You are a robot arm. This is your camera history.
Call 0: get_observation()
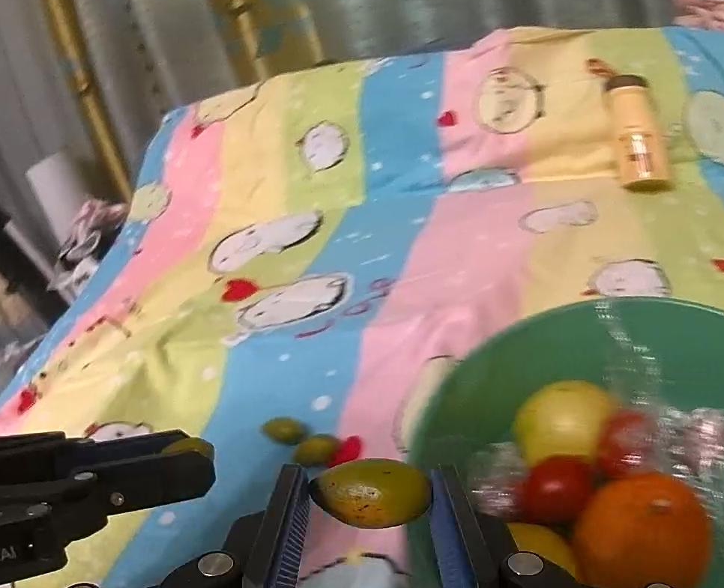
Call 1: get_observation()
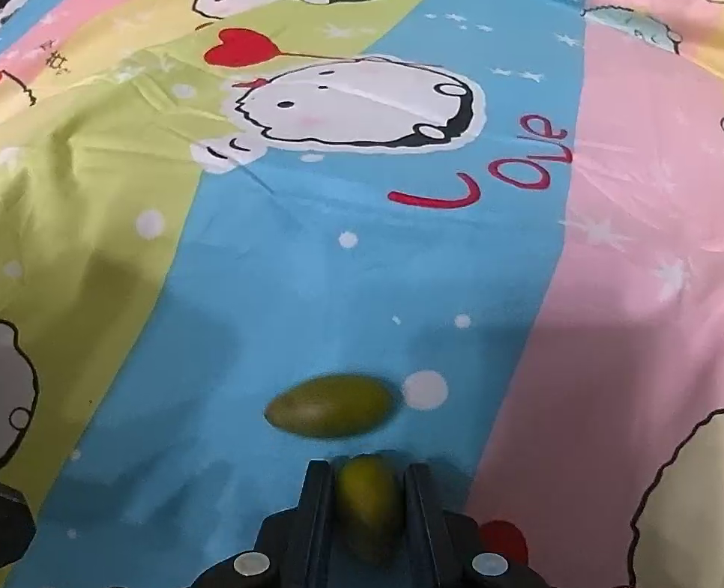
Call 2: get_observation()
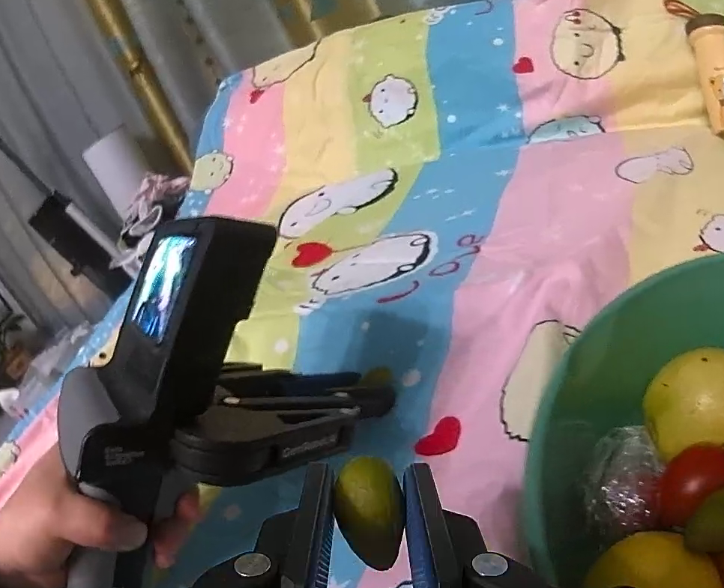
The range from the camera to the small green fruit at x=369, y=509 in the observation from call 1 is 103 millimetres.
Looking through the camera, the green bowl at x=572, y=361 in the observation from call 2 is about 150 millimetres away.
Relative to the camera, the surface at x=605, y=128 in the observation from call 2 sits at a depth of 502 millimetres.
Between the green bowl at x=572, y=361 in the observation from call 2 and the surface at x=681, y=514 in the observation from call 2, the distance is 70 millimetres.
